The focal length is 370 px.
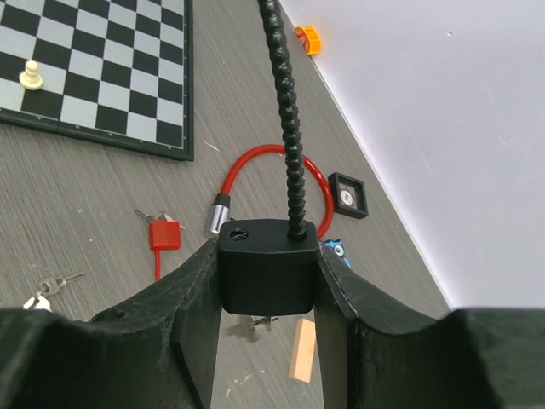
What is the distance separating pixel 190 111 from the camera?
0.514m

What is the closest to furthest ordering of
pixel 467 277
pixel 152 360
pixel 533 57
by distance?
pixel 152 360
pixel 533 57
pixel 467 277

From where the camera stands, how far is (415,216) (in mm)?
724

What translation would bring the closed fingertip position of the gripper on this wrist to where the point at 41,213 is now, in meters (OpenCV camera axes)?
(-0.237, -0.008, 0.230)

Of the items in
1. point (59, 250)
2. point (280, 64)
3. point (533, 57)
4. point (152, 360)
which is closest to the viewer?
point (152, 360)

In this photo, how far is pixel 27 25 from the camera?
430mm

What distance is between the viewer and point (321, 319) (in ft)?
0.362

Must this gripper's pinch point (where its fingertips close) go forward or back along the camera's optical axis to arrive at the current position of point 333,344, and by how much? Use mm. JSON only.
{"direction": "back", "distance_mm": 60}

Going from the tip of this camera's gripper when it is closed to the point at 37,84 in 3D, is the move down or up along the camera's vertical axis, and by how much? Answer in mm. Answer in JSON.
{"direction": "up", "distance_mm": 149}

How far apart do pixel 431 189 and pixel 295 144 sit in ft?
2.120

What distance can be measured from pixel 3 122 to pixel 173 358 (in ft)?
1.395

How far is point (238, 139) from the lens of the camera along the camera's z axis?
0.569 metres

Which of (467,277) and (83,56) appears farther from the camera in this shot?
(467,277)

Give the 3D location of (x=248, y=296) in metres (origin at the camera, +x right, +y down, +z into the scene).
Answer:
(-0.008, 0.033, 0.130)

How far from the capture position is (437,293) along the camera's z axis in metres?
0.690

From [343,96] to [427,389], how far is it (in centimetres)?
77.4

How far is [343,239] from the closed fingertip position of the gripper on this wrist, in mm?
475

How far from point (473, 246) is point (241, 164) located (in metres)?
0.448

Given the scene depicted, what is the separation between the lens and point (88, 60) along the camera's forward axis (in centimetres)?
45.6

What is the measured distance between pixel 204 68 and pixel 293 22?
0.314 metres

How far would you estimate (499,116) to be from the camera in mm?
578

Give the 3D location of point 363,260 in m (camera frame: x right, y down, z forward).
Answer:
(0.152, 0.093, 0.615)

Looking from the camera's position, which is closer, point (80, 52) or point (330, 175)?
point (80, 52)

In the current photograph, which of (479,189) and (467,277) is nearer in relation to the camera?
(479,189)

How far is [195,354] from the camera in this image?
0.086m

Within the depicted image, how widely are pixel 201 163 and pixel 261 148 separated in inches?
4.19

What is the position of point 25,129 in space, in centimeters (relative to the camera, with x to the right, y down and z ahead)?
(-27.1, -8.2, 40.2)
